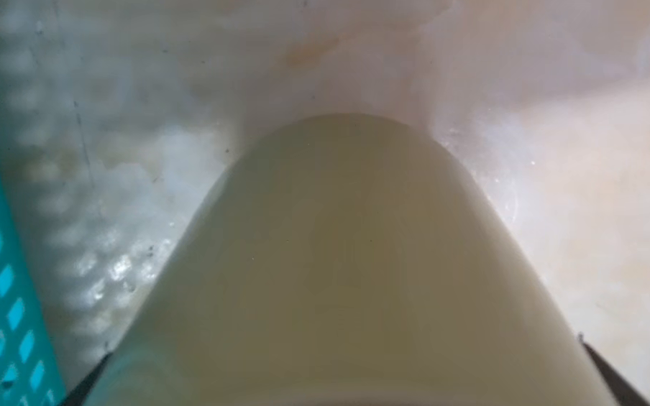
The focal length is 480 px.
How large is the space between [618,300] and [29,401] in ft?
0.639

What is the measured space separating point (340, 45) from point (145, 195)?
76 mm

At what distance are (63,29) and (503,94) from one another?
0.436 feet

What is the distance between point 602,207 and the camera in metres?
0.162

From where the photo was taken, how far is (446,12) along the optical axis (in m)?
0.136

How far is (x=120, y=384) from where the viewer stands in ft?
0.236

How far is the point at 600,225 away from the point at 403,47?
90 mm

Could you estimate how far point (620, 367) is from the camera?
0.188m

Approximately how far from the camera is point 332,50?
5.50 inches

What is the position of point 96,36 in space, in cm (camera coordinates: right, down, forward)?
(-6.6, -4.6, 13.7)

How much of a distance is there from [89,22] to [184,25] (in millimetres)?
27

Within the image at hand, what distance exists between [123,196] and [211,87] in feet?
0.146

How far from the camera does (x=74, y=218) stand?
0.525 feet

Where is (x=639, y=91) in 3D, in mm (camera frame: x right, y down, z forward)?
(100, -33, 146)

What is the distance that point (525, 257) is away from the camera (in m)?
0.169

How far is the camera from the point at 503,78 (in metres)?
0.144

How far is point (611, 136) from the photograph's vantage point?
152 mm

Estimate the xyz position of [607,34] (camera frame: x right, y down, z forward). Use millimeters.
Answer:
(87, -48, 139)
